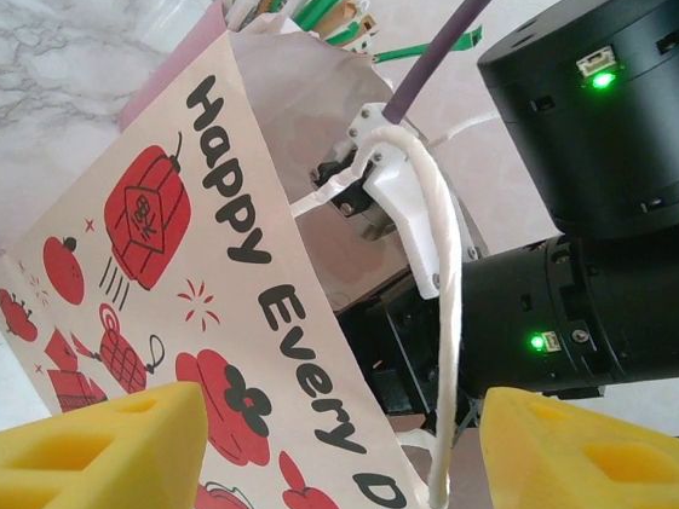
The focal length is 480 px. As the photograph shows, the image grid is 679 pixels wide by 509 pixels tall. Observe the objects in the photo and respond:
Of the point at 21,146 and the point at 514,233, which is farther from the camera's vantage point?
the point at 514,233

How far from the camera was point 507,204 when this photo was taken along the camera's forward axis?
1.861 feet

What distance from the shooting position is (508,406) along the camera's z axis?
0.263 feet

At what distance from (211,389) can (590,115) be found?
0.552ft

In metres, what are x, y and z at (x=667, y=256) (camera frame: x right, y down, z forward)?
(0.094, 0.001, 0.135)

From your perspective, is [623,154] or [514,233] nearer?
[623,154]

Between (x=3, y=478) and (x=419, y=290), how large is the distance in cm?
14.2

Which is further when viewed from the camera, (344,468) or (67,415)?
(344,468)

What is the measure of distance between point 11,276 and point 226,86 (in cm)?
20.9

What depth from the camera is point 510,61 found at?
0.119 m

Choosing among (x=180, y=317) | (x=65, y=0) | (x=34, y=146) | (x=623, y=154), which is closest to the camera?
(x=623, y=154)

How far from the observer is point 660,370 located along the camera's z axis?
144mm

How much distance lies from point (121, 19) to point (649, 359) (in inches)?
21.48

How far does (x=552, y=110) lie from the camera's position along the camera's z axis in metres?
0.120

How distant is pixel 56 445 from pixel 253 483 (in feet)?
0.504

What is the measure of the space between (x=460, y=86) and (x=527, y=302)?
0.463 meters

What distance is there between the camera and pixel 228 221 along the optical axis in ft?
0.564

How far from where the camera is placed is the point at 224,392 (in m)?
0.193

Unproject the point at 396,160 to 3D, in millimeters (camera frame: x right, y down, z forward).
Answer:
(22, -37, 187)

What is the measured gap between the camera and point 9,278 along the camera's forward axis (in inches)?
11.02

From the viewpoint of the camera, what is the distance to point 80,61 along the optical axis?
0.431m

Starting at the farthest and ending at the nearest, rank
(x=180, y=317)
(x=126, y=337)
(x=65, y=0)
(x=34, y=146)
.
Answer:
(x=65, y=0) > (x=34, y=146) > (x=126, y=337) > (x=180, y=317)

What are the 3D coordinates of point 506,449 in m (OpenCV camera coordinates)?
(0.029, 0.034, 0.081)
